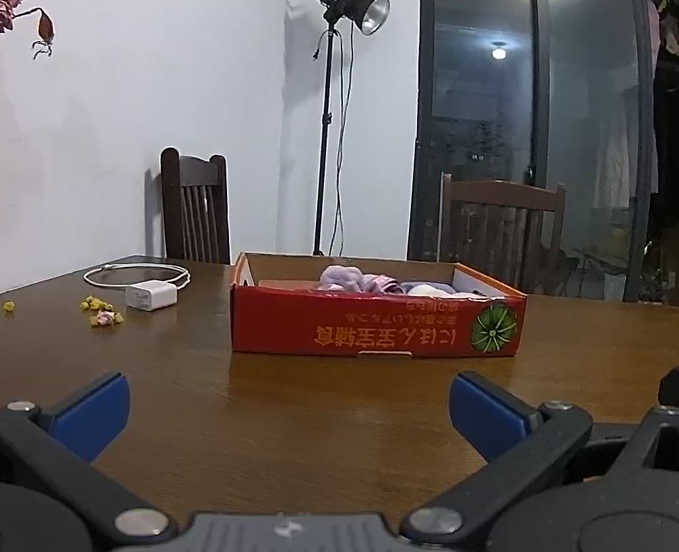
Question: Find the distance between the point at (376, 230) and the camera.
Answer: From the viewpoint of this photo, the point at (376, 230) is 224.1 cm away.

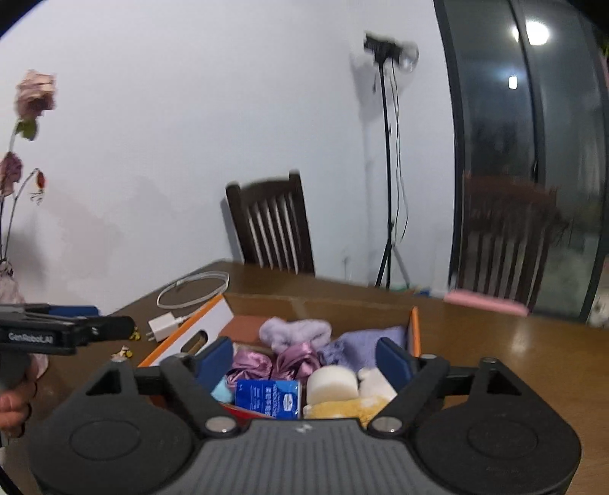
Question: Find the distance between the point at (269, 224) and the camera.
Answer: From the viewpoint of this photo, the point at (269, 224) is 99.2 cm away.

